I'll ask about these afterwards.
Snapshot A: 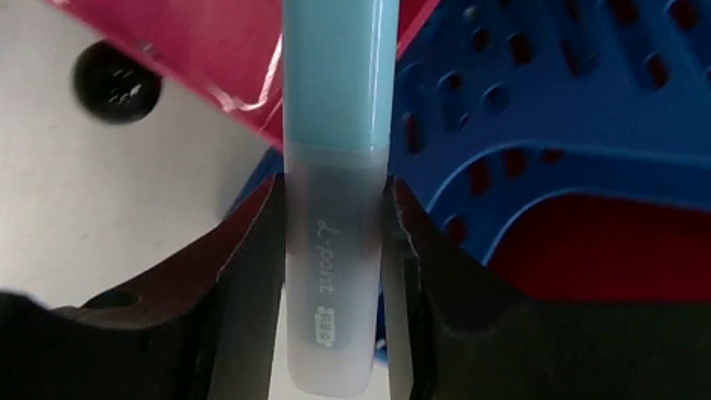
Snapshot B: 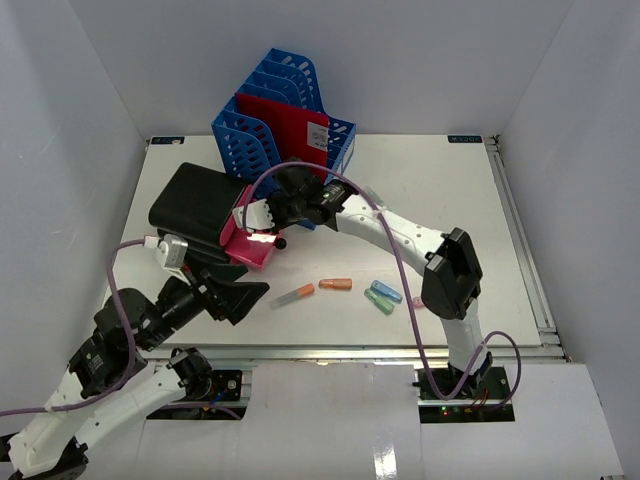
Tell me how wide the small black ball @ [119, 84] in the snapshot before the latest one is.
About 2.9 cm.
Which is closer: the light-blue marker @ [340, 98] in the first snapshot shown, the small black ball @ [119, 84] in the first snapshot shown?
The light-blue marker.
